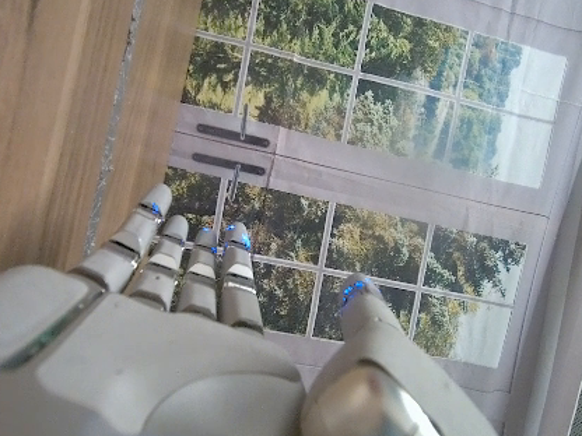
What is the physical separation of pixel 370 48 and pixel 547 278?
518 millimetres

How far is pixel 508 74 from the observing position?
62.2 cm

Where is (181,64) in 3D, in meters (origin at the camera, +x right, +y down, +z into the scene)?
(-0.169, -0.214, 0.472)

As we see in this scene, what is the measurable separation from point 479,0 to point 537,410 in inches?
27.95

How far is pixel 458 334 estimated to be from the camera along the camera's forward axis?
0.626 meters

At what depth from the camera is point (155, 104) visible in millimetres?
378

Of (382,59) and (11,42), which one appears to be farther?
(382,59)

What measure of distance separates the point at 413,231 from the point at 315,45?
1.145 ft

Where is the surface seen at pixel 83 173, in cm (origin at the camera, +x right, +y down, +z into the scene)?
(-15.9, -3.1, 22.3)

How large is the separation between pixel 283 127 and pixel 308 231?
17.3 centimetres

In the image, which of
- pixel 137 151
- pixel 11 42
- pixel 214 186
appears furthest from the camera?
pixel 214 186

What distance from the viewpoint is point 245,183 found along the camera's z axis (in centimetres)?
54.4

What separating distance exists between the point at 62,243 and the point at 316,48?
498 millimetres

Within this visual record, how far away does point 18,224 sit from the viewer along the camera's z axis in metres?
0.159

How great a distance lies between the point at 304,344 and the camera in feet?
1.875

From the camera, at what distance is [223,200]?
53.6 centimetres

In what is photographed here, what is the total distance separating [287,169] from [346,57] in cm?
20.3

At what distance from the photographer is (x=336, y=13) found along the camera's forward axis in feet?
1.860

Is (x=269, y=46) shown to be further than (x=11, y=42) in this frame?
Yes

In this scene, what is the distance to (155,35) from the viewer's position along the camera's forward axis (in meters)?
0.328

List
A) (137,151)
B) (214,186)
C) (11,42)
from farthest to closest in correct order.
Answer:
(214,186)
(137,151)
(11,42)

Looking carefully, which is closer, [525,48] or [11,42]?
[11,42]

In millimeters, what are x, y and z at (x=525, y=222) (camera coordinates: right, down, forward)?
(427, 11, 639)
